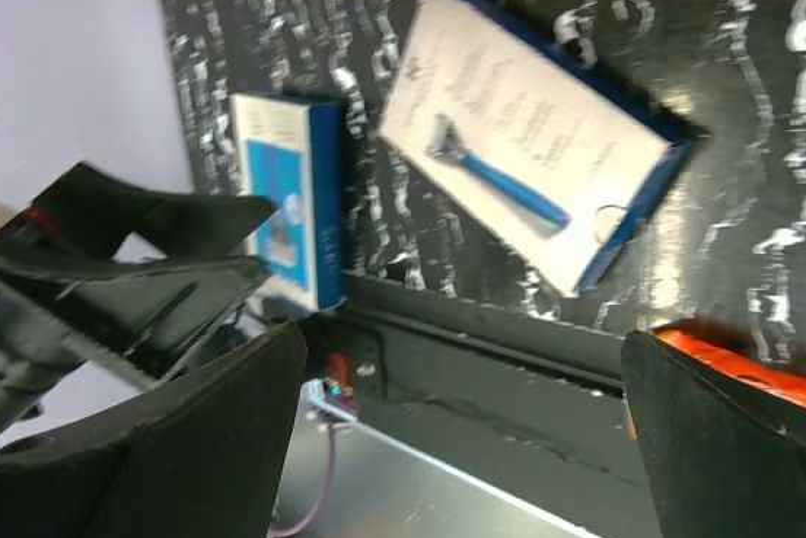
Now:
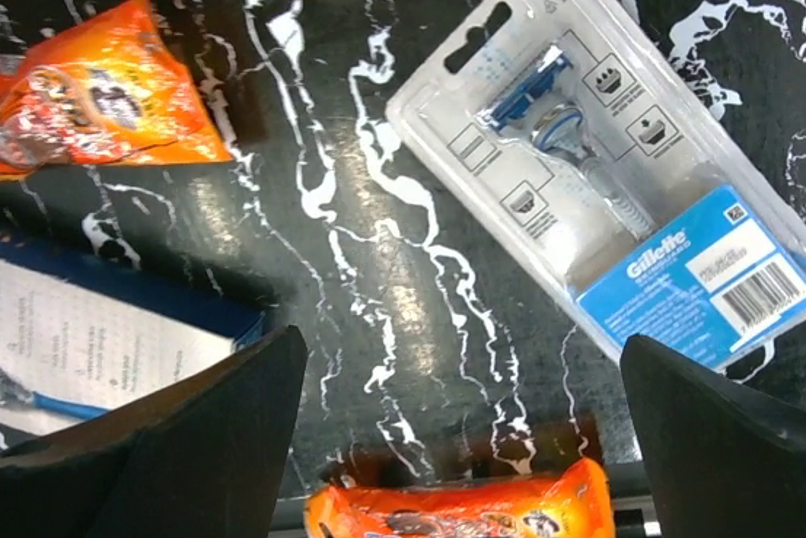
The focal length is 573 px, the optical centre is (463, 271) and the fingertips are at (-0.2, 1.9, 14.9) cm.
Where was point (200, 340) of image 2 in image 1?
[635, 137]
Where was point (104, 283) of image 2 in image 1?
[568, 67]
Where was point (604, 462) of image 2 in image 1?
out of view
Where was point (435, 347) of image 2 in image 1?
out of view
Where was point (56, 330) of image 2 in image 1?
[512, 97]
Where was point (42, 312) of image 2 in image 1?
[509, 79]
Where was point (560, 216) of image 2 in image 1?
out of view
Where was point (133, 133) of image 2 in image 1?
out of view
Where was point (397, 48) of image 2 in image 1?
out of view
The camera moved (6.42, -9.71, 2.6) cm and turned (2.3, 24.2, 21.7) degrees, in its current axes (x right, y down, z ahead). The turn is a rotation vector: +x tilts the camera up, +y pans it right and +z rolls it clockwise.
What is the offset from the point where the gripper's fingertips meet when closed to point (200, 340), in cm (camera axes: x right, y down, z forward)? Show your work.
In image 1: (635, 137)
Lens distortion: small
Corrected for the turn = (635, 137) rotated by (-2.3, -24.2, -21.7) degrees = (337, 156)
Parallax in y = 156 − 340 = -184 px
Pixels from centre = 156 − 271 = -115 px
Depth = (focal length × move down − pixels from centre × move ahead) ÷ parallax = (573 × (-9.71) − (-115) × 2.6) ÷ (-184) = (-5563.83 − (-299)) ÷ (-184) = -5264.83 ÷ (-184) = 28.6 cm
Right of the camera = (x − centre x) × depth ÷ focal length = (200 − 463) × 28.6 ÷ 573 = -13.1 cm
Down from the camera = (y − centre y) × depth ÷ focal length = (340 − 271) × 28.6 ÷ 573 = 3.4 cm
Offset = (right, down, depth) − fingertips = (-13.1, 3.4, 28.6) − (-0.2, 1.9, 14.9) = (-12.9, 1.5, 13.7) cm
If I closed now, would that point be between the fingertips? no
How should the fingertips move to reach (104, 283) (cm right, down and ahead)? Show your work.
In image 1: (568, 67)
Lens distortion: small
Corrected for the turn = (568, 67) rotated by (-2.3, -24.2, -21.7) degrees = (246, 107)
Parallax in y = 107 − 283 = -176 px
Pixels from centre = 107 − 271 = -164 px
Depth = (focal length × move down − pixels from centre × move ahead) ÷ parallax = (573 × (-9.71) − (-164) × 2.6) ÷ (-176) = (-5563.83 − (-426.4)) ÷ (-176) = -5137.43 ÷ (-176) = 29.2 cm
Right of the camera ≈ -18.6 cm
Down from the camera ≈ 0.6 cm
Offset = (right, down, depth) − fingertips = (-18.6, 0.6, 29.2) − (-0.2, 1.9, 14.9) = (-18.4, -1.3, 14.3) cm
If I closed now, would that point be between the fingertips? no
